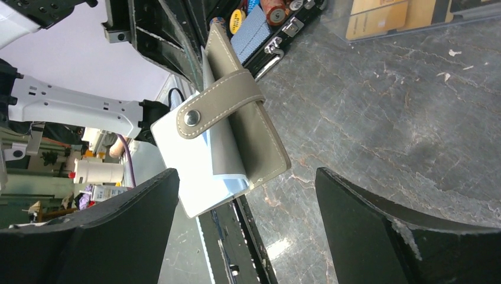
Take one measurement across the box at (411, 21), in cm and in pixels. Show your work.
Real size: about 18.8 cm
Endpoints: (322, 21), (470, 21)
Apparent size = 470 - 322 = 148 px
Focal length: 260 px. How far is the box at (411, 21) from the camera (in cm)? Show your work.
Depth = focal length * real size / apparent size = 260 * 18.8 / 148 = 33.0 cm
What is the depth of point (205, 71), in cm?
17.3
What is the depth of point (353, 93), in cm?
34.0
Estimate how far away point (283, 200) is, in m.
0.40
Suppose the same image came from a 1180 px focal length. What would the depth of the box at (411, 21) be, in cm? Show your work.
Depth = focal length * real size / apparent size = 1180 * 18.8 / 148 = 149.9 cm
